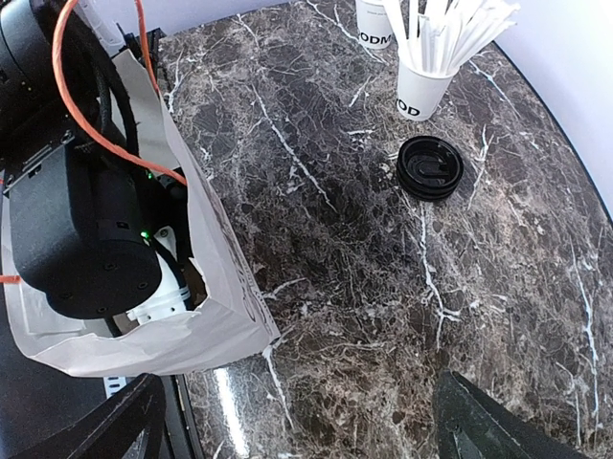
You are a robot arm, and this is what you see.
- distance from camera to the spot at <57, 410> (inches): 13.8
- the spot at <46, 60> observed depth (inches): 3.7
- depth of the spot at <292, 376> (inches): 14.2
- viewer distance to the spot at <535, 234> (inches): 15.4
